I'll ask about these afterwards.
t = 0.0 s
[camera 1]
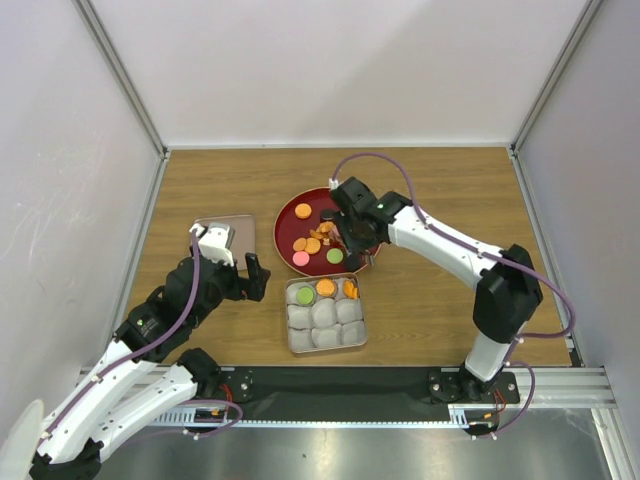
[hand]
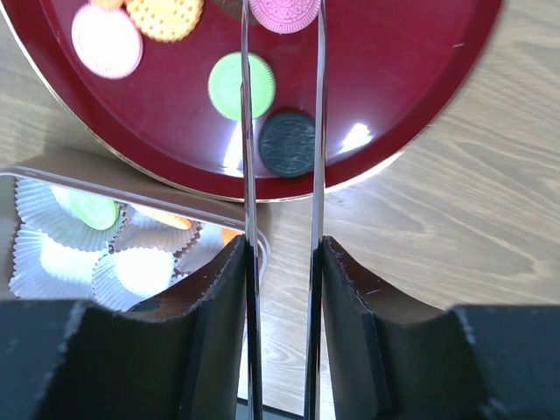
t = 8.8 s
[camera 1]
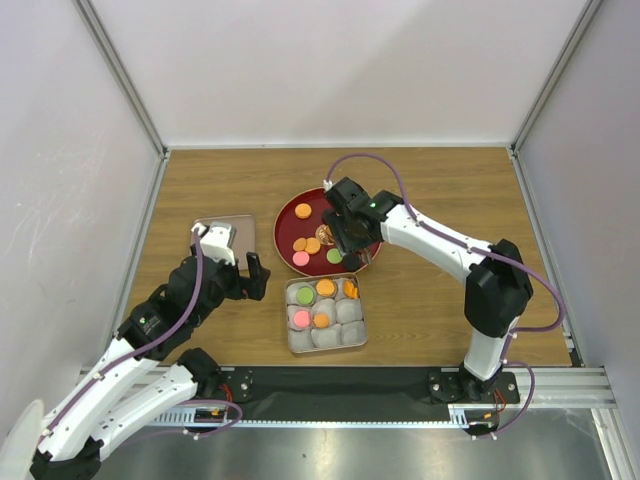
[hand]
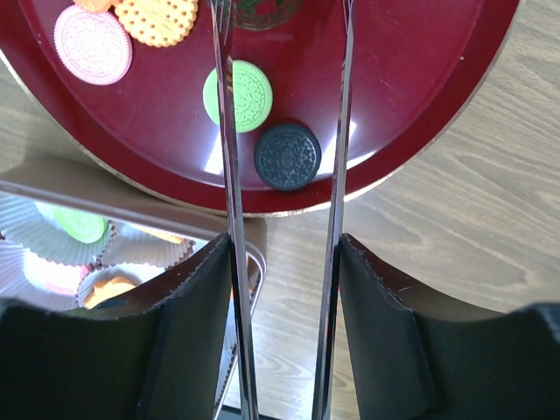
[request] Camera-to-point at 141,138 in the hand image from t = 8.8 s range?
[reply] It's 230 mm away.
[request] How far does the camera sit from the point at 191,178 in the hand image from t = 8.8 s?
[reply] I'd estimate 241 mm.
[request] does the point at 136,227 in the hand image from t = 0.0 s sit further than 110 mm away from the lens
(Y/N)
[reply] Y
